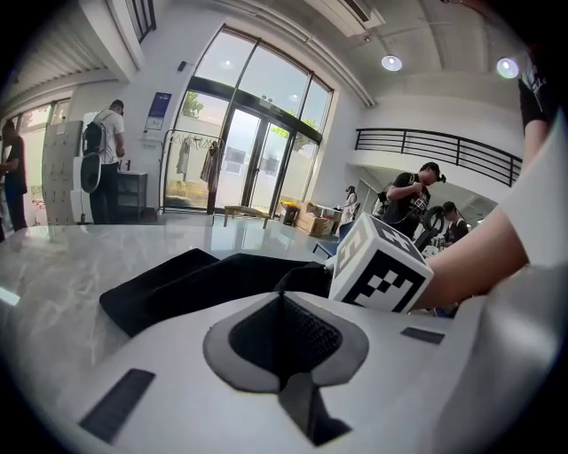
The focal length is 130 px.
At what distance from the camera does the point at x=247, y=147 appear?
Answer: 2.51 m
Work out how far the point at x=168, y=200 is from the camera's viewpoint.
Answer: 2.10 m
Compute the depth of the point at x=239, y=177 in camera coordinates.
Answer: 2.70 m
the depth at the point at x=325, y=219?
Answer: 3.24 m
